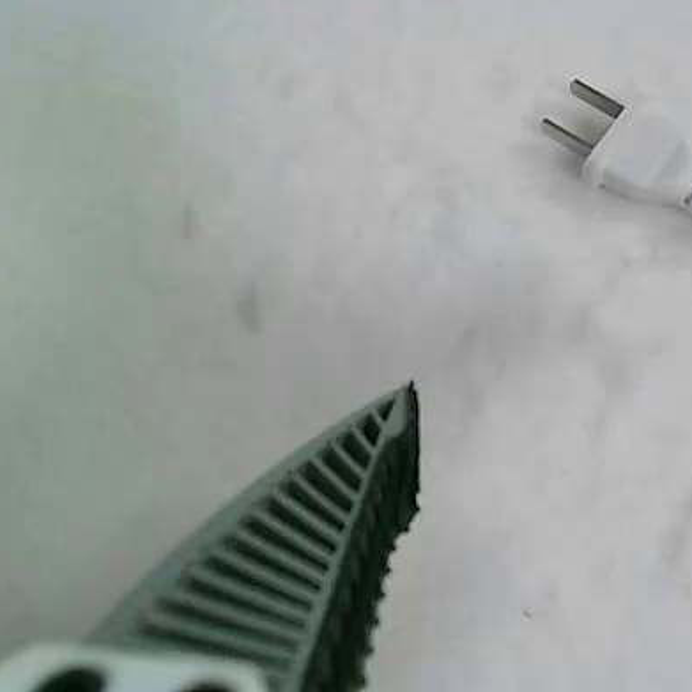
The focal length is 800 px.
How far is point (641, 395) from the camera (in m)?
0.16
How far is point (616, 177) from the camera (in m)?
0.17
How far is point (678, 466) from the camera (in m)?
0.16
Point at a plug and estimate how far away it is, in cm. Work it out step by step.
Location: (638, 156)
Opposite edges: (634, 199), (667, 121)
Apparent size = sqrt((667 - 634)^2 + (199 - 121)^2) = 85 px
True size: about 1.7 cm
Distance from the camera = focal length * true size / apparent size = 800 * 1.7 / 85 = 16.0 cm
